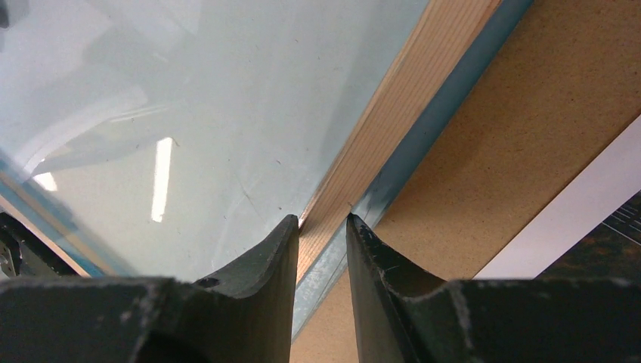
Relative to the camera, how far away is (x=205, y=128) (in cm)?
17.7

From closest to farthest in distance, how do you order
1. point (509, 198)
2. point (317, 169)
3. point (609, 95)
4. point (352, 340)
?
point (609, 95)
point (509, 198)
point (317, 169)
point (352, 340)

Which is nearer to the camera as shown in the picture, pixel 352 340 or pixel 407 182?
pixel 407 182

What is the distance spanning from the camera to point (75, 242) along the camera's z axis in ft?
1.02

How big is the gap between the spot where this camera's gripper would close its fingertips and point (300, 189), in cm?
2.4

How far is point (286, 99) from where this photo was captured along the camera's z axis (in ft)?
0.49

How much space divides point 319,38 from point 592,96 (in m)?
0.10

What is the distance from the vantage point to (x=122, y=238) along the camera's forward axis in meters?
0.27

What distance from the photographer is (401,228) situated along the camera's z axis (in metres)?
0.14

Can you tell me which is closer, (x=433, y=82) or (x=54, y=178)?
(x=433, y=82)

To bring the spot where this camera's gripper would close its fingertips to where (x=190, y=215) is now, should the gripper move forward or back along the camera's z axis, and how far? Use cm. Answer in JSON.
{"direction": "forward", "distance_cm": 6.5}

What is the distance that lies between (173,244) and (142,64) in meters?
0.13

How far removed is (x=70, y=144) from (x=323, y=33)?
0.747 ft

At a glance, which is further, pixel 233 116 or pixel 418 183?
pixel 233 116

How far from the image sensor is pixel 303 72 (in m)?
0.14

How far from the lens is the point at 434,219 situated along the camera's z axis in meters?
0.14

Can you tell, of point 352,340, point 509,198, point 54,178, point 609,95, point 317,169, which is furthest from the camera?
point 54,178

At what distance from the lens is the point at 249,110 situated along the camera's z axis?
160 mm

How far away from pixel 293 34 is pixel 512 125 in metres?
0.09

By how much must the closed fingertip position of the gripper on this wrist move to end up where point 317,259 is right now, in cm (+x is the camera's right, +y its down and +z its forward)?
(-0.2, 2.0, 1.1)

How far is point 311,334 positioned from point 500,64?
179 mm

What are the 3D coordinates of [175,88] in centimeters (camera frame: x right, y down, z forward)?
(-8.0, -5.2, 17.5)

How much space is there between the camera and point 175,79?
6.82 inches

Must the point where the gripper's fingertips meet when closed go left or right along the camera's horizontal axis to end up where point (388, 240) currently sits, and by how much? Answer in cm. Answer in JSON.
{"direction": "right", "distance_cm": 3.0}

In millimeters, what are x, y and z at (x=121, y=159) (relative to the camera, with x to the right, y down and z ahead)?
(-140, -17, 224)

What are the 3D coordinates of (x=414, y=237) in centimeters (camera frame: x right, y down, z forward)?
(4.0, 2.4, 14.2)
